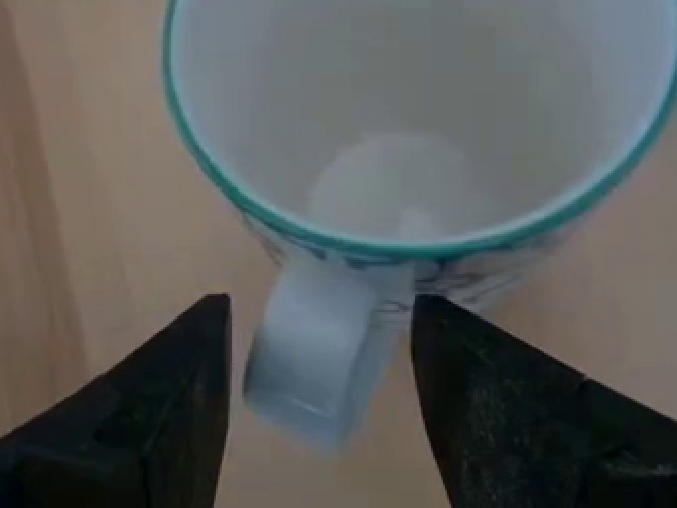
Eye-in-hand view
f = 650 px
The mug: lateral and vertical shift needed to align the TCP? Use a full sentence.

In its own frame, the gripper should go toward the mug by 23 millimeters right and 43 millimeters up.

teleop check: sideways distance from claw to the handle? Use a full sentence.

The side-to-side move that centers the gripper on the handle is 2 millimeters left.

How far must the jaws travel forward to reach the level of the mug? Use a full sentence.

For the fingertips to be even with the mug, the arm must advance 55 millimeters.

